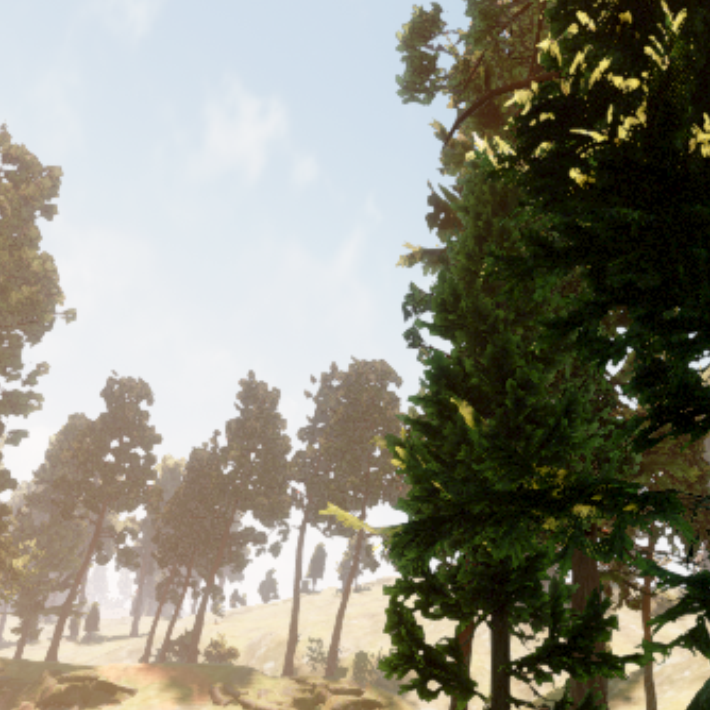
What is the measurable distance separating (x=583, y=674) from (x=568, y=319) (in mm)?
11618

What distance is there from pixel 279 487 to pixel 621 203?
69.4 metres

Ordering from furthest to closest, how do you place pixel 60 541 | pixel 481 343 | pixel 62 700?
pixel 60 541 → pixel 62 700 → pixel 481 343

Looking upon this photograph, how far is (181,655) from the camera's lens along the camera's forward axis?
2936 inches

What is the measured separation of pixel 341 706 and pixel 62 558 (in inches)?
1625

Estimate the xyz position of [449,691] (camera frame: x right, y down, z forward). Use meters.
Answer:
(2.60, 9.30, 17.30)

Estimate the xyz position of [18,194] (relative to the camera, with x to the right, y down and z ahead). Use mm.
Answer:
(-30591, -13881, 71195)

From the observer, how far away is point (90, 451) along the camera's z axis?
249 feet

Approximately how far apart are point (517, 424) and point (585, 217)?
12.7m

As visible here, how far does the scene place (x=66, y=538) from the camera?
8126 centimetres

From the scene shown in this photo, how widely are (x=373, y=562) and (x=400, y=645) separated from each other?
5956cm

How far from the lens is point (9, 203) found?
7088 cm

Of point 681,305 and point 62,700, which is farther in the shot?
point 62,700

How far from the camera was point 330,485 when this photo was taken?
69278 millimetres

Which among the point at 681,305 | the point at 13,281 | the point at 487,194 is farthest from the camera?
the point at 13,281

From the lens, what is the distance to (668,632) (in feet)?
226

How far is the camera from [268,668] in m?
74.1

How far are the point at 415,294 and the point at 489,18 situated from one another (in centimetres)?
1284

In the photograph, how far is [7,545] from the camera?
6617 centimetres

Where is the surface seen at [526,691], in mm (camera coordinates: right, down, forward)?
(16236, 32087, 58889)

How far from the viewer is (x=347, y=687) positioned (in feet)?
185

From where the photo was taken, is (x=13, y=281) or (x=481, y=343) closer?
(x=481, y=343)
